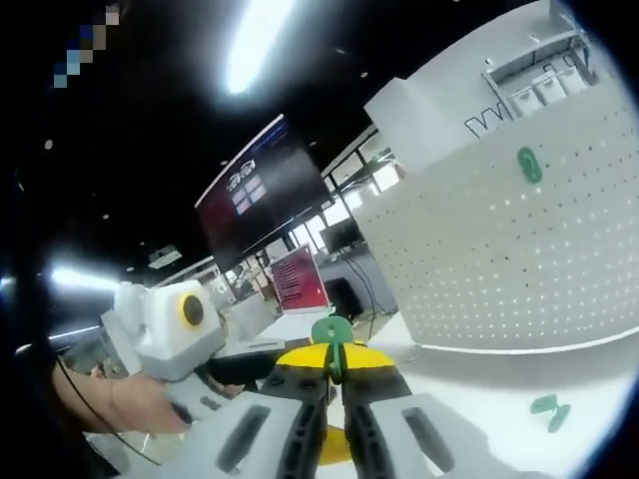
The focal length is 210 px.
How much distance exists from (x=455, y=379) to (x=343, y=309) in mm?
2408

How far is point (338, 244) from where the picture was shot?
2919 millimetres

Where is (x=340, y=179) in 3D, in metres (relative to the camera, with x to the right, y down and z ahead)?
(0.187, -1.513, 4.664)

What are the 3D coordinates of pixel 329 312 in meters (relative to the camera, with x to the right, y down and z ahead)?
(-0.009, 0.227, 0.684)

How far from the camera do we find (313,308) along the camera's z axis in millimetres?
756

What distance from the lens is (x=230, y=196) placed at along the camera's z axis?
722 millimetres

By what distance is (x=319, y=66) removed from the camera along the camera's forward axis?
166.8 cm

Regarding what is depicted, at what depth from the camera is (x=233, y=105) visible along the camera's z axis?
5.559 feet

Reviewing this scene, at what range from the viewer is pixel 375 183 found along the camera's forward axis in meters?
4.003

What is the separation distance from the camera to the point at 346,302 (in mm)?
2650

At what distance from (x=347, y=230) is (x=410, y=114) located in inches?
72.63

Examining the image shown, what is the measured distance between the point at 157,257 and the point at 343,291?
181.29 inches

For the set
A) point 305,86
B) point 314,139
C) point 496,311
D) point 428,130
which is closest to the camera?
point 496,311

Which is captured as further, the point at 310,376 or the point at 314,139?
the point at 314,139

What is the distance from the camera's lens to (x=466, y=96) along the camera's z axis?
1.675 m

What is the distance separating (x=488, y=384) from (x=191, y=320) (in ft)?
1.407

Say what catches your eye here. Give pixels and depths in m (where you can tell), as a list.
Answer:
- mounted hook (530, 165)
- hook assembly (330, 335)
- mounting plate (499, 259): 0.238 m
- tabletop (479, 383): 0.244 m

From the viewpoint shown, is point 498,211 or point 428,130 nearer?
point 498,211
